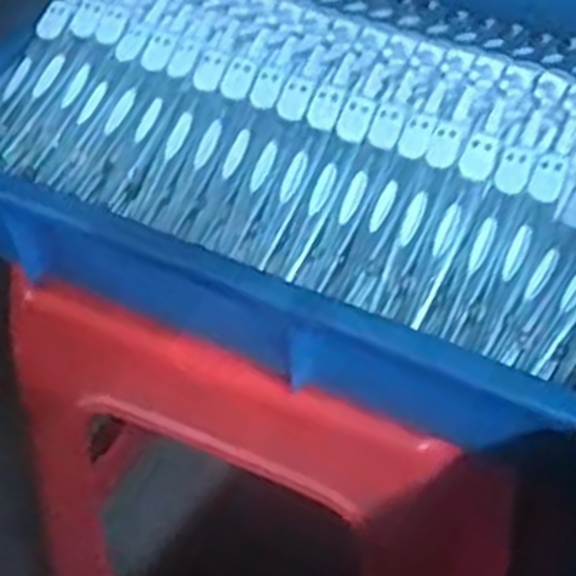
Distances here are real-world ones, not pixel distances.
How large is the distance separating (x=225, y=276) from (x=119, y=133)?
11.9 cm

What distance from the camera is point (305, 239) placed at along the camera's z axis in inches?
18.23

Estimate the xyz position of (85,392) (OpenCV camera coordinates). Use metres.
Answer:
(-0.109, 0.056, 0.546)

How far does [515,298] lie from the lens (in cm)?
43.2

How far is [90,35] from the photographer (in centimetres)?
52.3

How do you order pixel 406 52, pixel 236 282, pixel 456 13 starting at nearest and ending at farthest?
pixel 236 282, pixel 406 52, pixel 456 13

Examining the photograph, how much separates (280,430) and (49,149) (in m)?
0.181

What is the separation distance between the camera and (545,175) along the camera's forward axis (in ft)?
1.441

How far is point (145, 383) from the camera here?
1.701 ft

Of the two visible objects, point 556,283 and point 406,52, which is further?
point 406,52

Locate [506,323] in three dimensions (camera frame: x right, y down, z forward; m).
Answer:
(0.093, 0.015, 0.429)

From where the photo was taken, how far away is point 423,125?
45.9 cm

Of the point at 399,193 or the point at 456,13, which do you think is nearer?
the point at 399,193

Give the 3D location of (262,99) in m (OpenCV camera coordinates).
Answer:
(-0.012, -0.090, 0.487)

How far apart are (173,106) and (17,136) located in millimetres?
80

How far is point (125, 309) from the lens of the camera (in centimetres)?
49.5

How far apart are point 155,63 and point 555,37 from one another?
22.1cm

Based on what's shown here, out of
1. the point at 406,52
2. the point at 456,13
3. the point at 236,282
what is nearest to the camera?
the point at 236,282

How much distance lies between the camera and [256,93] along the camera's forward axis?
1.600 ft

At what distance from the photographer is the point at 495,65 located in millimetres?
485

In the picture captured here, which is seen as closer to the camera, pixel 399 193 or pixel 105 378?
pixel 399 193

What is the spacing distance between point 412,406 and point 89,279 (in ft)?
0.551
